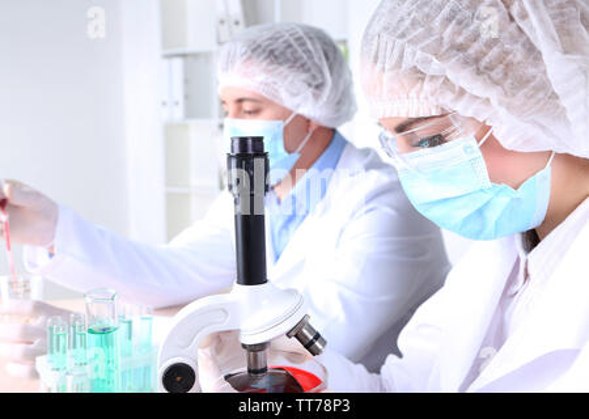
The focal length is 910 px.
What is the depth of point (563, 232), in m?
1.02
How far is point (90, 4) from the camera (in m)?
0.93
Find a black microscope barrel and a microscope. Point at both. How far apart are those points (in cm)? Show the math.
Black microscope barrel: at (249, 207), depth: about 77.3 cm
Microscope: at (246, 293), depth: about 79.5 cm
Difference in the image plane: about 7.6 cm
Depth difference = 79.5 - 77.3 = 2.2 cm
Distance = sqrt(difference in the image plane^2 + depth difference^2) = sqrt(7.6^2 + 2.2^2) = 7.9 cm
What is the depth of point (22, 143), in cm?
91.9
